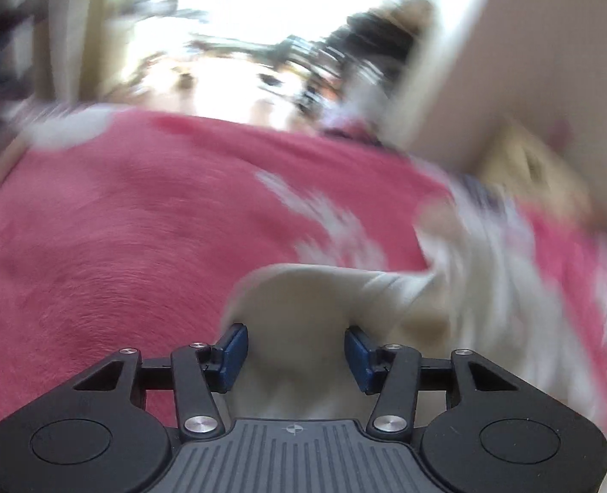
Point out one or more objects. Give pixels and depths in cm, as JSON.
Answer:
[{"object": "cream garment", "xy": [320, 305], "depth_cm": 14.2}, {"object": "pink flowered blanket", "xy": [124, 241], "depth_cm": 18.7}]

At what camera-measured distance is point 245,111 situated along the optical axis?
1623mm

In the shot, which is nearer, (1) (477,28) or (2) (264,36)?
(1) (477,28)

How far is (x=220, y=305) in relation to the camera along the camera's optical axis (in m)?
0.180

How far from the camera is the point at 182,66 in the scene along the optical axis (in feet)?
6.117

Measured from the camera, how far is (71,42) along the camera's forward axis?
32.09 inches

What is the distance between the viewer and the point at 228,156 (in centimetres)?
28.2

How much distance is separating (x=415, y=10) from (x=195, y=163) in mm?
1606

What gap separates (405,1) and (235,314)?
1.782 meters

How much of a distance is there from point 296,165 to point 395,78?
1.540 meters

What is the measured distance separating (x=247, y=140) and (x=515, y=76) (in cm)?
144.7

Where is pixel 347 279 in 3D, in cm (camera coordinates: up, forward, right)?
(-1.5, 14.4, 2.0)

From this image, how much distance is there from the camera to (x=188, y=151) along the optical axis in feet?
0.882

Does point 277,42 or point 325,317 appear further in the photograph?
point 277,42

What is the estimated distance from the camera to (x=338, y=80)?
1.635m

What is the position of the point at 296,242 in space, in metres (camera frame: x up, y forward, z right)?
(0.003, 0.234, -0.005)

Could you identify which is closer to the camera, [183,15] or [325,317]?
[325,317]

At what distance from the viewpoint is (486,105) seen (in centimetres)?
118.9
